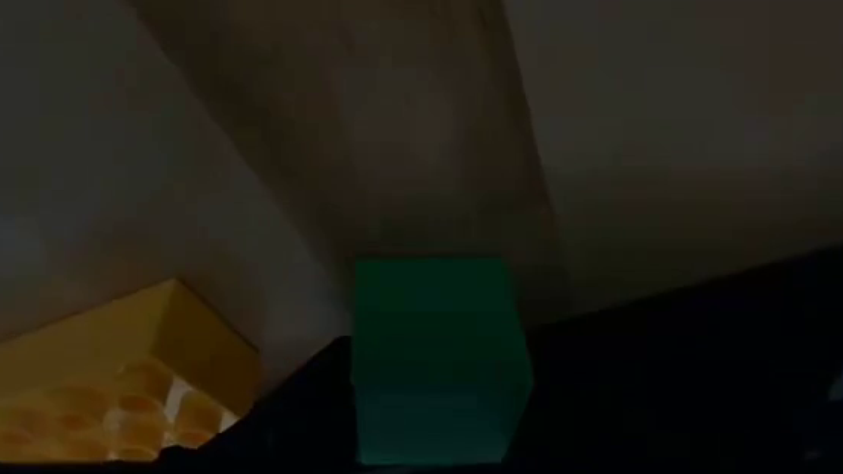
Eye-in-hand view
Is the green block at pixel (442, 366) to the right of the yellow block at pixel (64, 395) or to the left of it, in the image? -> Right
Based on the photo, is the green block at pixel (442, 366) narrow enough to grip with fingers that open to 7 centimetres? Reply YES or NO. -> YES
